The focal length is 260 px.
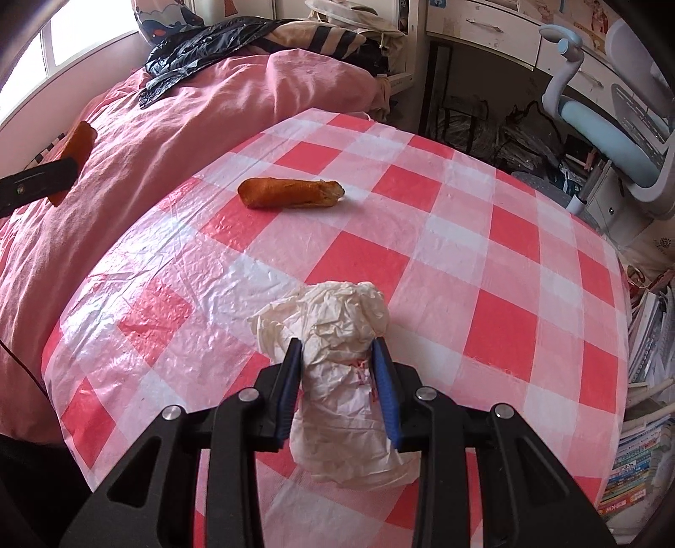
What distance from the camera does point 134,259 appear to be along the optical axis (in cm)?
18.4

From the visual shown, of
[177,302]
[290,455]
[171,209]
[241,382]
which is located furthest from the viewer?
[171,209]

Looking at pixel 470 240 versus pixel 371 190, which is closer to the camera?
pixel 470 240

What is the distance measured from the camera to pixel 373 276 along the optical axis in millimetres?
174

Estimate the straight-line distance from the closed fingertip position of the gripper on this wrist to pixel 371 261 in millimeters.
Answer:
77

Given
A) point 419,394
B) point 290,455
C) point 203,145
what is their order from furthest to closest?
point 203,145
point 290,455
point 419,394

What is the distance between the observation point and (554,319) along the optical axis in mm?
149

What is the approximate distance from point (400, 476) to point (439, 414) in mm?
50

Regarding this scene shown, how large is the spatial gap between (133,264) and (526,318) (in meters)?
0.325

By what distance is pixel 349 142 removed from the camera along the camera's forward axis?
0.273 meters

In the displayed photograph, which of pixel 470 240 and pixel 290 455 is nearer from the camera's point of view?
pixel 290 455

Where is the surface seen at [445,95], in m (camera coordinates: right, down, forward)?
(0.557, -0.974, 0.998)

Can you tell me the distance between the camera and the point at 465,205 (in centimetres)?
21.5

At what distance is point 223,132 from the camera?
276mm

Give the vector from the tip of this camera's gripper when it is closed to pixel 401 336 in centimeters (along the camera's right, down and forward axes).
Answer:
(3.7, -0.5, 2.1)

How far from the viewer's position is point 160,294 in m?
0.165

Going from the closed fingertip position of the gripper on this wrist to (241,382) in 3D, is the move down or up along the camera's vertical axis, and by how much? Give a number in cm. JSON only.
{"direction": "down", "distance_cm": 2.1}

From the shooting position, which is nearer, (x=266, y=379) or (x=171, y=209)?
(x=266, y=379)

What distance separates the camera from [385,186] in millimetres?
226

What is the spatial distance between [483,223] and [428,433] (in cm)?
20.0

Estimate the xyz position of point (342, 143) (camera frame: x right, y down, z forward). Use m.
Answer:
(0.006, -0.164, 0.272)

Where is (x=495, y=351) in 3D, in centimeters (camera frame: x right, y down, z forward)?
(10.1, 4.4, 14.1)

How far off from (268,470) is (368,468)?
5.9 centimetres

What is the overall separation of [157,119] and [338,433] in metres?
0.431

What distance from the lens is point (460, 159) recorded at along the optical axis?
261mm

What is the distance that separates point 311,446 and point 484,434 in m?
0.068

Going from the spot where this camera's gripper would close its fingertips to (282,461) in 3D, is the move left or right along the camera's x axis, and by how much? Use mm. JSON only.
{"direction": "left", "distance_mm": 30}
